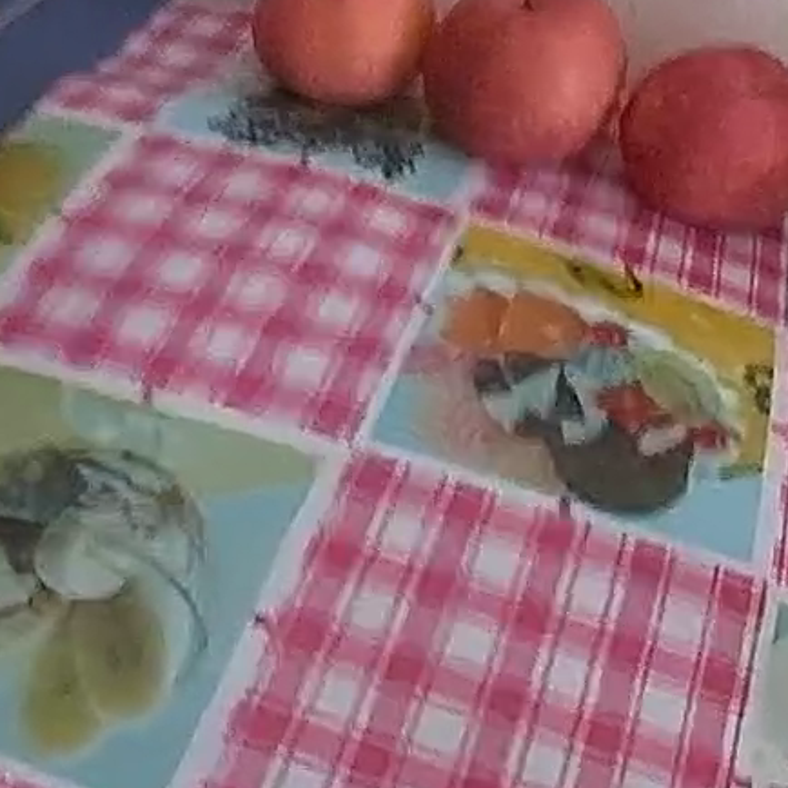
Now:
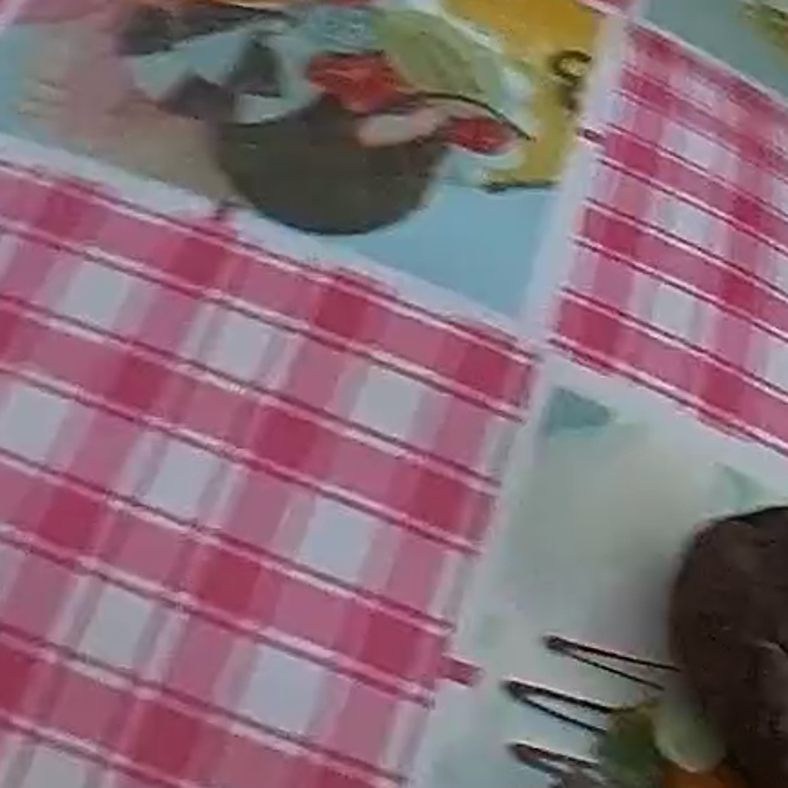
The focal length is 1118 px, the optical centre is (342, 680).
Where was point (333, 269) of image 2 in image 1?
[636, 540]
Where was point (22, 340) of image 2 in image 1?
[456, 591]
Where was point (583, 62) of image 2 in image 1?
[767, 374]
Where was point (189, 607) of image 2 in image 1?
[583, 752]
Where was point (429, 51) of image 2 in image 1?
[668, 379]
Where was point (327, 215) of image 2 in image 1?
[627, 503]
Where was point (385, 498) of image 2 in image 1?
[688, 682]
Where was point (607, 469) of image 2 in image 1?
out of view
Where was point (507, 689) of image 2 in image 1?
out of view
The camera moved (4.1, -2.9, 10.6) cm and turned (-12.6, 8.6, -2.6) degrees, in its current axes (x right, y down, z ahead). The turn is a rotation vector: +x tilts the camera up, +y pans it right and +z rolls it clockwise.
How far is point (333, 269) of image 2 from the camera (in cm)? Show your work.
In image 1: (636, 540)
Lens distortion: too large to triangulate
Depth by eye ~ 18.4 cm
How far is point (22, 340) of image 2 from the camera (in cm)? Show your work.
In image 1: (456, 591)
Lens distortion: too large to triangulate
Depth by eye ~ 16.9 cm
